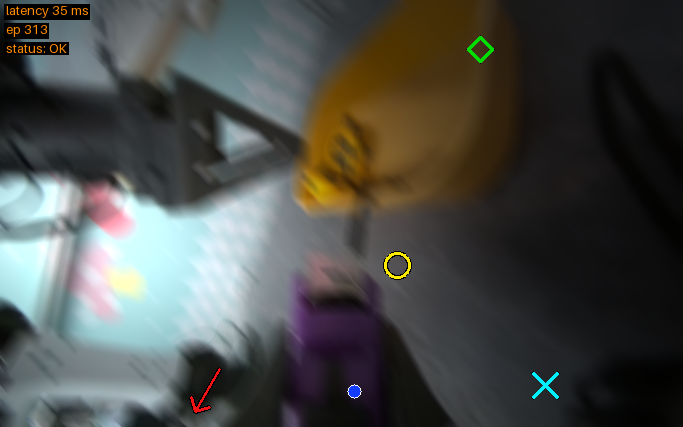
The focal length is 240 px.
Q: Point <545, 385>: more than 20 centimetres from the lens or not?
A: Nope.
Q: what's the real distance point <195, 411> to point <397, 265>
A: 40.7 centimetres.
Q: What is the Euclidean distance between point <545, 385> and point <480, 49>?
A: 16.8 centimetres.
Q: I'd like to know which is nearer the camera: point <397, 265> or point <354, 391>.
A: Point <354, 391>.
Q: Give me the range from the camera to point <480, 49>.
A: 12.6 centimetres.
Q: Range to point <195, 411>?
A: 37.9 centimetres.
